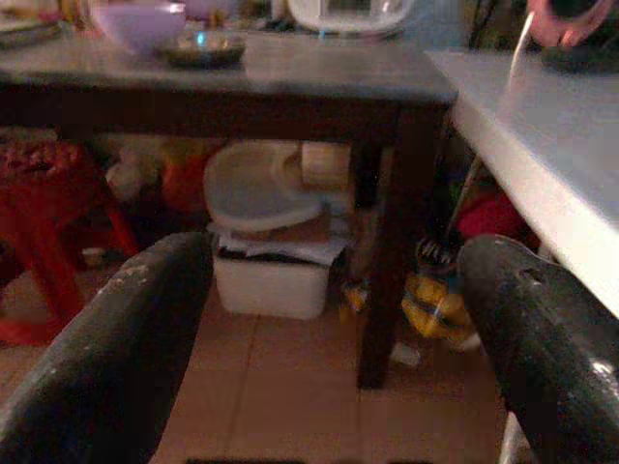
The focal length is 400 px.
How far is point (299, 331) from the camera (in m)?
1.04
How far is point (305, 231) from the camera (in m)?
0.97
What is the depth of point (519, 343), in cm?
7.2
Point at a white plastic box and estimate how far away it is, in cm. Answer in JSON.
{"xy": [254, 287], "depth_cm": 99.3}
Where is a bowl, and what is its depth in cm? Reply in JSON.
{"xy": [145, 34], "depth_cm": 57.8}
